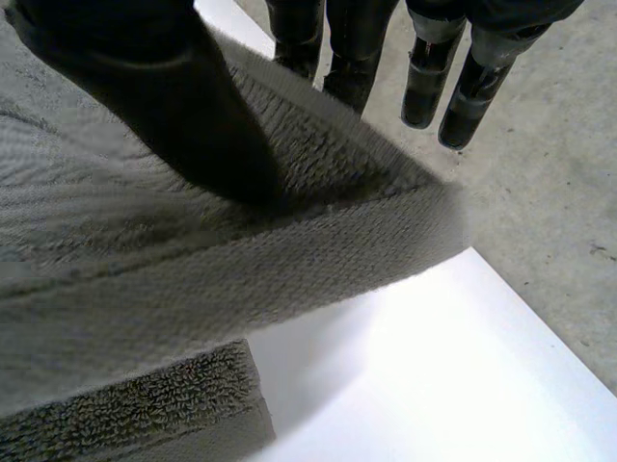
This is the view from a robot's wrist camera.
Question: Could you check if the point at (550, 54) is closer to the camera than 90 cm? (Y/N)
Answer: Y

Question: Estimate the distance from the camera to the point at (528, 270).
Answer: 49.3 cm

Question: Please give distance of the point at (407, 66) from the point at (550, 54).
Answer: 18.0 cm

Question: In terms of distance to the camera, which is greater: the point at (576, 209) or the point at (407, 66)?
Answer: the point at (407, 66)

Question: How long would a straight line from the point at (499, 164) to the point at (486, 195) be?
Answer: 4.5 cm

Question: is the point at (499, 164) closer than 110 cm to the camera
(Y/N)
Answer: Y

